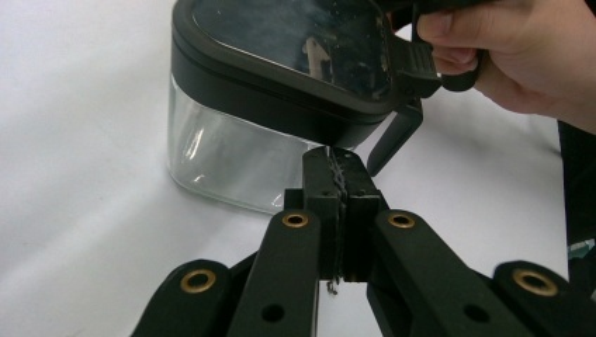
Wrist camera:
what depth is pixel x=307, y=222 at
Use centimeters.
7.0 centimeters
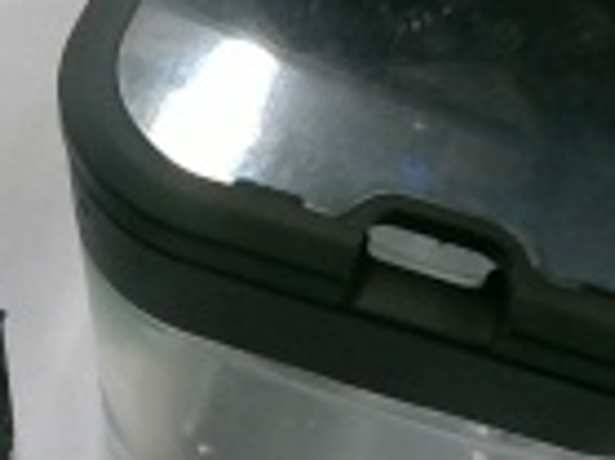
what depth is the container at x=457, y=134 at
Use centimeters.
8.9 centimeters
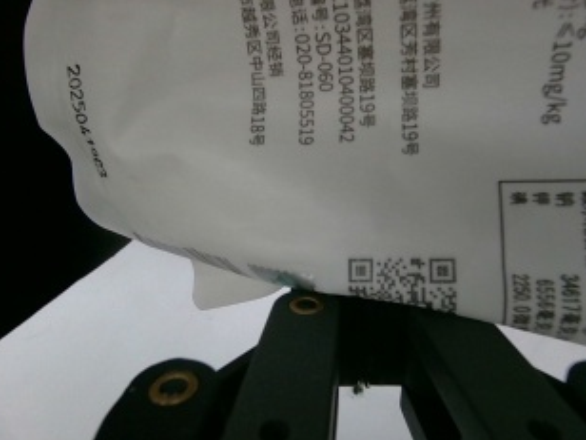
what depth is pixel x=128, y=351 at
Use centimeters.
28.0 centimeters
